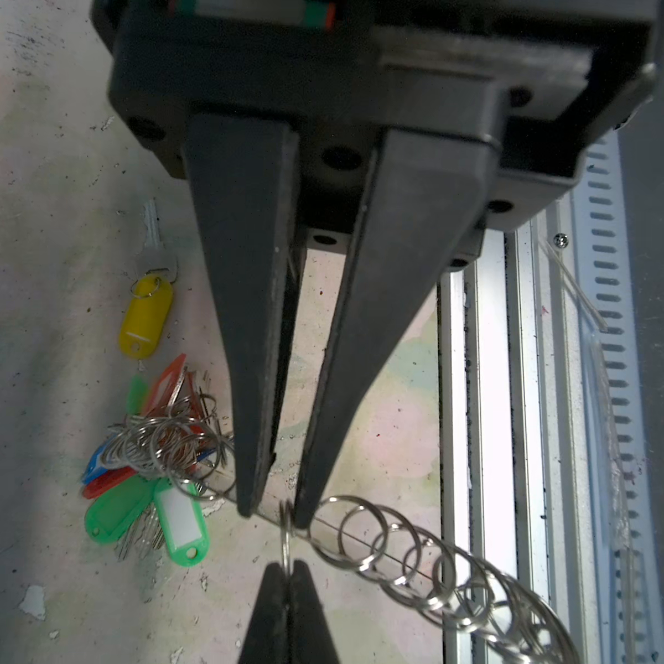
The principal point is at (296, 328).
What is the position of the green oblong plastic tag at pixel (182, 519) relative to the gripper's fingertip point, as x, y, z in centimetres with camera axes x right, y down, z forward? -5.2, 2.6, 10.2
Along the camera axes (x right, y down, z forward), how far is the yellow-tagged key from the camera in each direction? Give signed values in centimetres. -7.8, -3.9, 22.0
